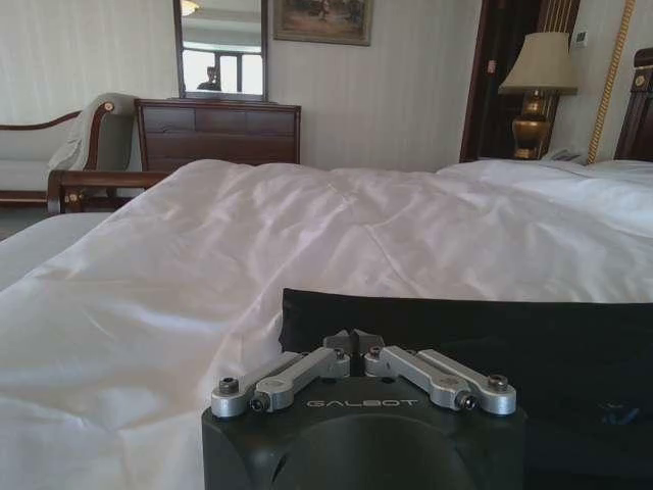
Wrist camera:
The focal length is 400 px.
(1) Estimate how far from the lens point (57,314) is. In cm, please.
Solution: 35.4 cm.
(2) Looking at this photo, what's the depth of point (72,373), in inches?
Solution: Estimated at 11.7 in.
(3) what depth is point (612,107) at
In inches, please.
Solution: It's about 84.9 in away.
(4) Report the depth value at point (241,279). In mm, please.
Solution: Somewhere near 539 mm.
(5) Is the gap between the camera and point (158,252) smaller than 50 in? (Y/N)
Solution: Y
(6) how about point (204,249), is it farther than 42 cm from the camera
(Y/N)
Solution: Y
